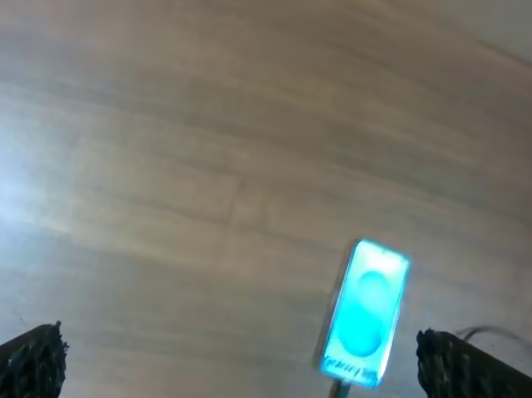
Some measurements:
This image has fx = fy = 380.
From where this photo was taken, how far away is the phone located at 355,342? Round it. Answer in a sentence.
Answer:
From the viewpoint of this photo, the phone located at 355,342 is 16 inches away.
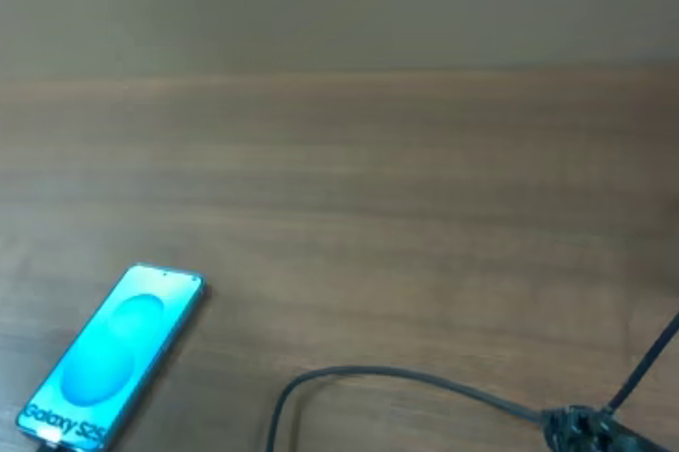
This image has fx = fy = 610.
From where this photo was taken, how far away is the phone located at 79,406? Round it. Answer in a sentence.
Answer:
From the viewpoint of this photo, the phone located at 79,406 is 15 inches away.
